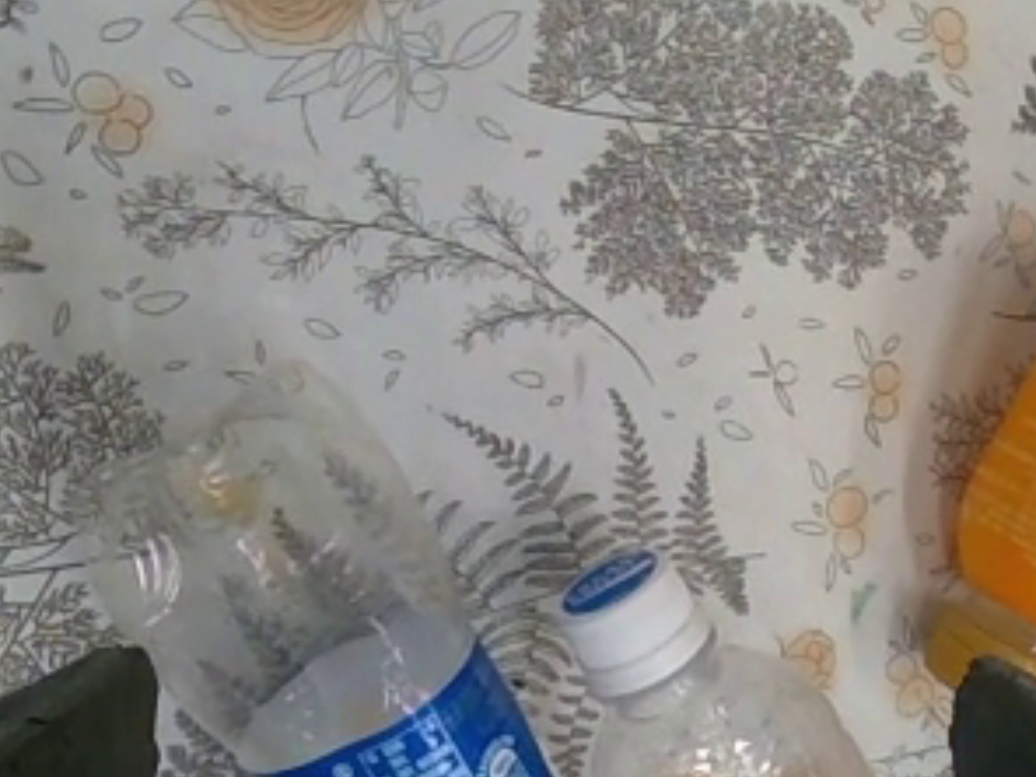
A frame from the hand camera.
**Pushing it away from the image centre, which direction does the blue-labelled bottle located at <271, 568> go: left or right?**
left

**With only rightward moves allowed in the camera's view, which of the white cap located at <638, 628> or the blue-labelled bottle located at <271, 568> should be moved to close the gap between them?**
the blue-labelled bottle

